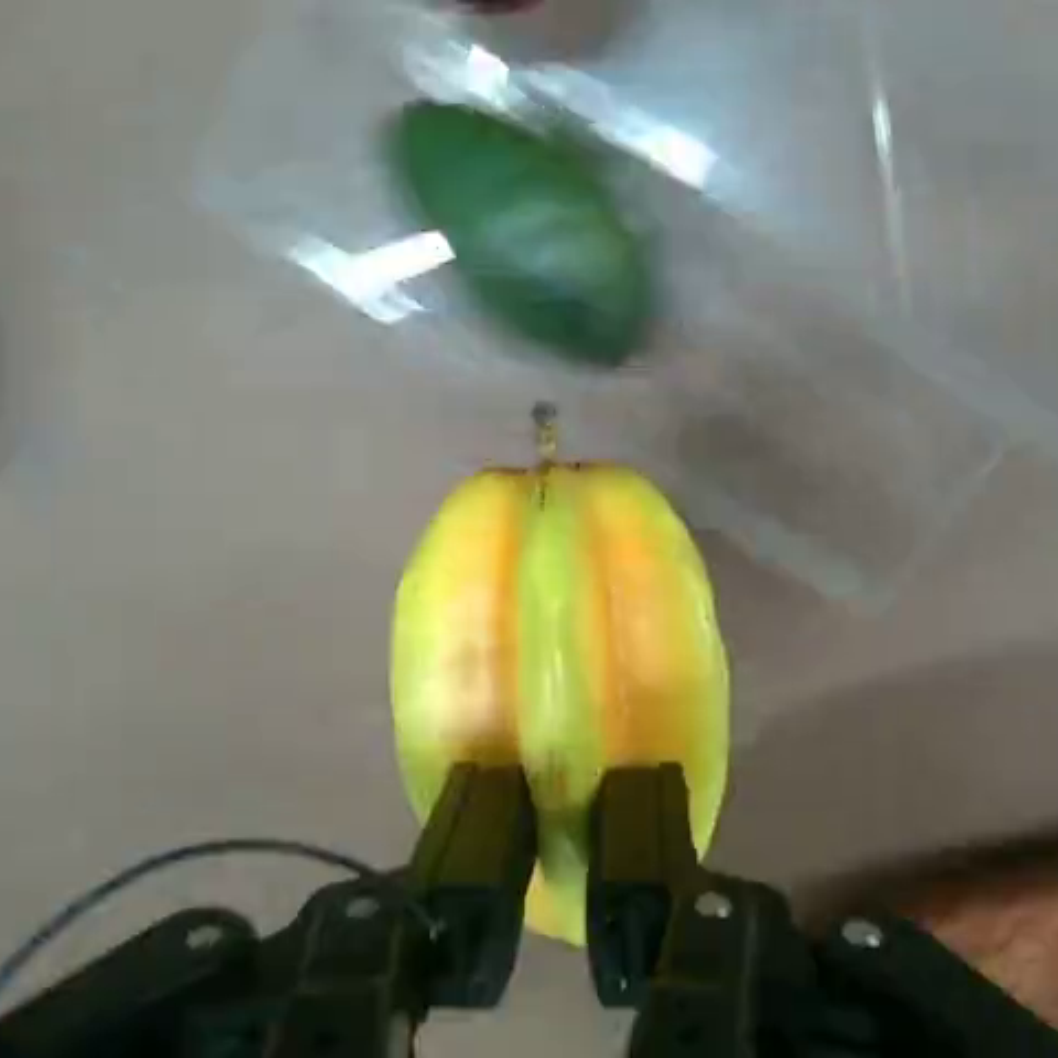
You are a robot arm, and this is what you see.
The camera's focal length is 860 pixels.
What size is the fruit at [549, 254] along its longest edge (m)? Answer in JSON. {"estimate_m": 0.085}
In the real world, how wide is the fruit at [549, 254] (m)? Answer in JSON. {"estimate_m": 0.046}
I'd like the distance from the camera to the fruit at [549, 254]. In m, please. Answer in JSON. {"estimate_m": 0.231}
